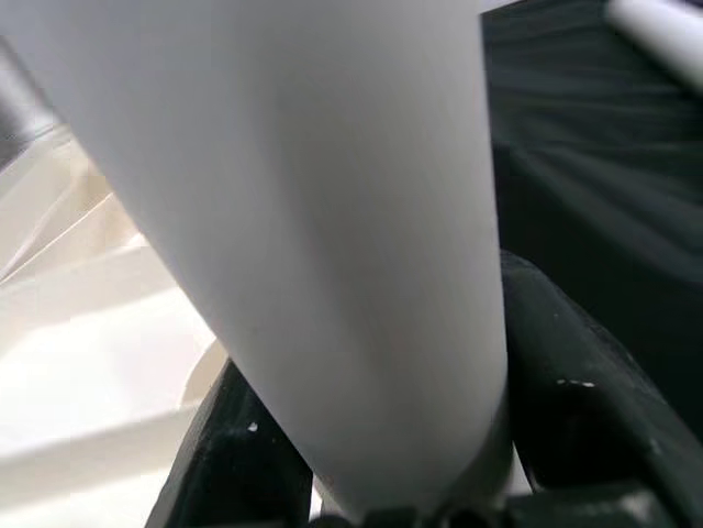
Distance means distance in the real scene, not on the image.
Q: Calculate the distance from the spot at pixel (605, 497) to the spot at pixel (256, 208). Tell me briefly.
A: Best guess: 54 mm.
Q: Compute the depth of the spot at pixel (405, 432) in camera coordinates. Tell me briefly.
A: Somewhere near 54 mm.
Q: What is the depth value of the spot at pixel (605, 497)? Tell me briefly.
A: 53 mm.
